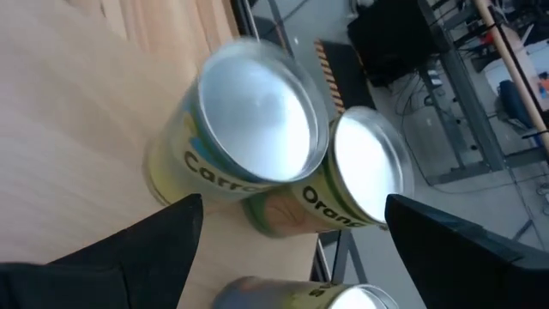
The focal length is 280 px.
Distance of the orange-labelled can at pixel (364,172) from the lens, in mm?
Close to 151 millimeters.
Relative to the gripper, is the orange-labelled can at pixel (364,172) on the left?
no
